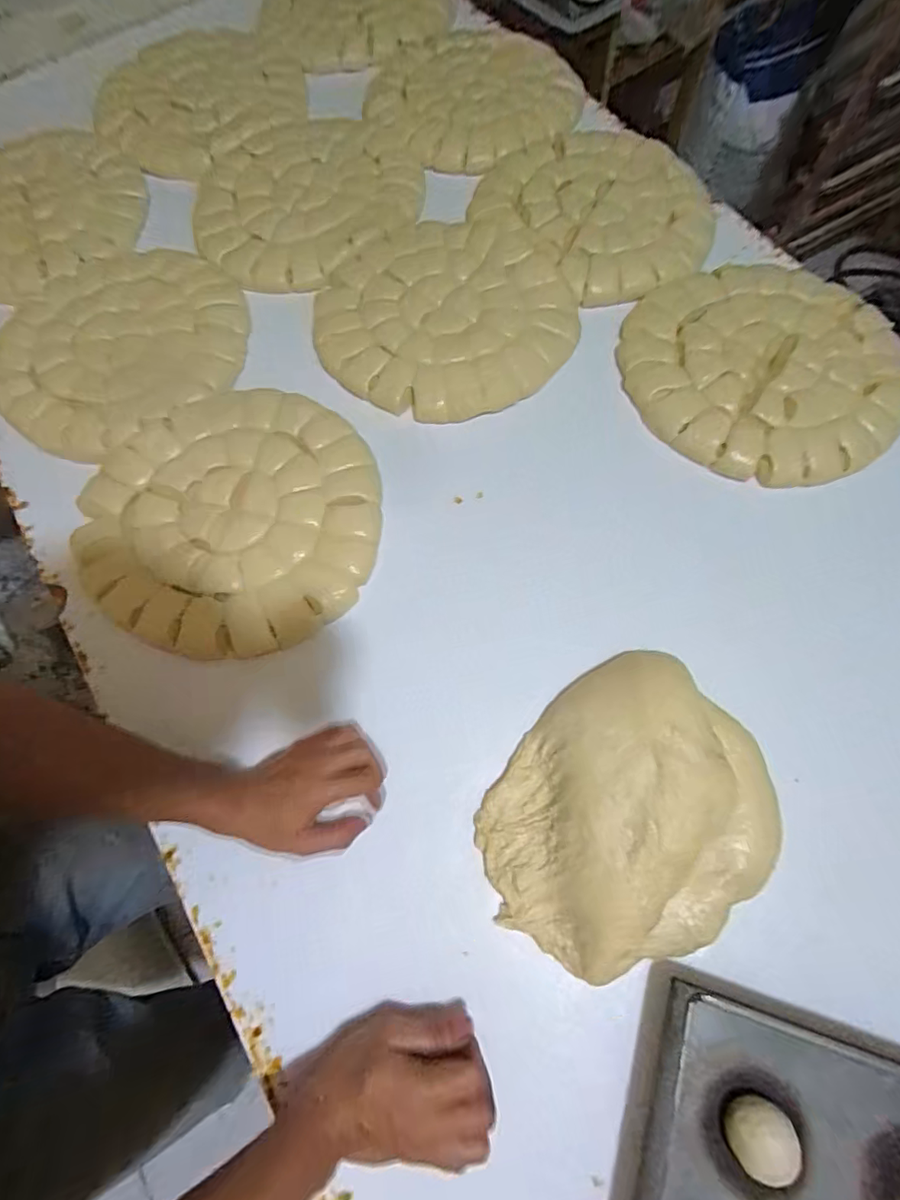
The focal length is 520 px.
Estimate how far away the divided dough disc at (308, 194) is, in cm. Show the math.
Edge pixels: (193, 203), (424, 202)
Real size ~ 32.5 cm
Apparent size = sqrt((424 - 193)**2 + (203 - 202)**2) = 231 px
Depth = focal length * real size / apparent size = 520 * 32.5 / 231 = 73.2 cm
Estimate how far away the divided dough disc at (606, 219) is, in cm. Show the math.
Edge pixels: (466, 219), (715, 219)
Real size ~ 33.3 cm
Apparent size = 715 - 466 = 249 px
Depth = focal length * real size / apparent size = 520 * 33.3 / 249 = 69.5 cm
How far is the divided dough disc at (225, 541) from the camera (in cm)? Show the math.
Edge pixels: (71, 535), (381, 535)
Real size ~ 34.6 cm
Apparent size = 381 - 71 = 310 px
Depth = focal length * real size / apparent size = 520 * 34.6 / 310 = 58.0 cm
